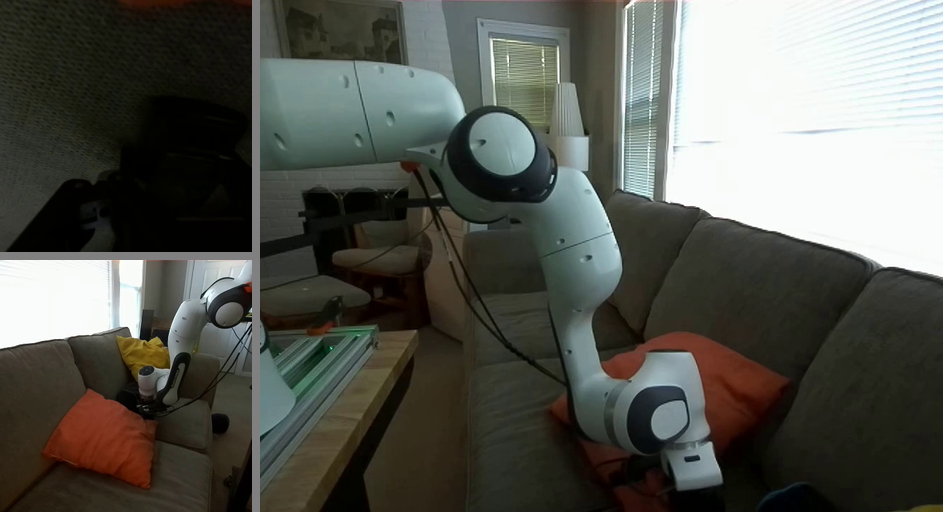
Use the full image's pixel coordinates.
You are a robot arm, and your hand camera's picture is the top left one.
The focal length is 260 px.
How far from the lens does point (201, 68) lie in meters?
0.12

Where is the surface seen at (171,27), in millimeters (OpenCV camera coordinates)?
(19, -41, 108)

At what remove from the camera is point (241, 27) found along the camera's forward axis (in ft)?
0.34

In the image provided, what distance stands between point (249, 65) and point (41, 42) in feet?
0.31

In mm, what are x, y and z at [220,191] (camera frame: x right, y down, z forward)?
(68, 47, 183)

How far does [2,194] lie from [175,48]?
0.610 ft

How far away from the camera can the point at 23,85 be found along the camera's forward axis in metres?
0.14

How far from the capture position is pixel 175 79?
0.407ft

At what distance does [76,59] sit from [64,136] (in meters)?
0.06

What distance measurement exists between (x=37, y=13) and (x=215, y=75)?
3.34 inches

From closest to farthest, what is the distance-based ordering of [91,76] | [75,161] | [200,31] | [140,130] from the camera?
[200,31] → [91,76] → [140,130] → [75,161]

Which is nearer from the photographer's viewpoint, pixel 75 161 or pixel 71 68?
pixel 71 68

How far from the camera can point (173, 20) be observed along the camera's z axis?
10.6 centimetres

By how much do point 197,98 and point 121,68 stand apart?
0.134 feet

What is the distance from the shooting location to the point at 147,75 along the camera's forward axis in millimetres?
125

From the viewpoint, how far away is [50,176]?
191mm

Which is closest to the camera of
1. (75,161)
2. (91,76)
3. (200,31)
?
(200,31)

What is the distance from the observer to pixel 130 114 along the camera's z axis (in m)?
0.14

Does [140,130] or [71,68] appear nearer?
[71,68]

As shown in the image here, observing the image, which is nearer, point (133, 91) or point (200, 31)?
point (200, 31)

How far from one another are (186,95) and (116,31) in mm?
46

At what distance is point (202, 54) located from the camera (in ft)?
0.37

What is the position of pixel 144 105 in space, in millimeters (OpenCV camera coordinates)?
(10, -11, 137)
